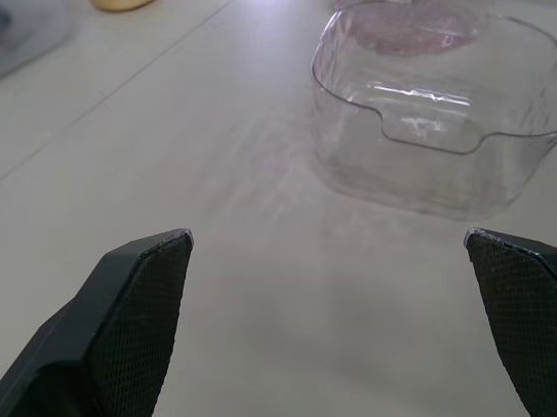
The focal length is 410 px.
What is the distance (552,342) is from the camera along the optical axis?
6.7cm

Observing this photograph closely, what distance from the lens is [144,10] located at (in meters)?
0.467

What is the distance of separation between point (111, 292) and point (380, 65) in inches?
14.41

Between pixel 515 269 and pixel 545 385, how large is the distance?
0.022 metres

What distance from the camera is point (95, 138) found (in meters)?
0.312

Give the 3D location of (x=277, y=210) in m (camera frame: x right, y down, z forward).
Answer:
(-0.001, 0.001, 0.263)

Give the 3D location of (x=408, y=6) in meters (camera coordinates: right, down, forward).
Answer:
(0.116, -0.181, 0.355)

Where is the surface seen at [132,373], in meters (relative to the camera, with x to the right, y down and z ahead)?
(-0.024, 0.027, 0.067)

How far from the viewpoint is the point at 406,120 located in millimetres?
326

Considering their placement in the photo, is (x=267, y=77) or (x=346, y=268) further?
(x=267, y=77)

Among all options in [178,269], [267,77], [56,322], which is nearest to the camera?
[56,322]

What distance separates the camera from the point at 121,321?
0.064 m

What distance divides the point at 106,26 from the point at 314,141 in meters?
0.292

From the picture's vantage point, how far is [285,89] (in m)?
0.353

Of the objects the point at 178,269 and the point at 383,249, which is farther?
the point at 383,249

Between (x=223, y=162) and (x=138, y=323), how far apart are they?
23.1 cm

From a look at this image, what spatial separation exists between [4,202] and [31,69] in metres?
0.177

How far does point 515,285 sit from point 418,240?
17.2 centimetres

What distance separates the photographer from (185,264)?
0.313 feet

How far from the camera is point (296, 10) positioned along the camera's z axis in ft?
1.521

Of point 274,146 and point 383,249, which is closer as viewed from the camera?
point 383,249

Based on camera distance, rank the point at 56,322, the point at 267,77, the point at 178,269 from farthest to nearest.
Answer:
1. the point at 267,77
2. the point at 178,269
3. the point at 56,322

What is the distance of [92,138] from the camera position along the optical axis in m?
0.313
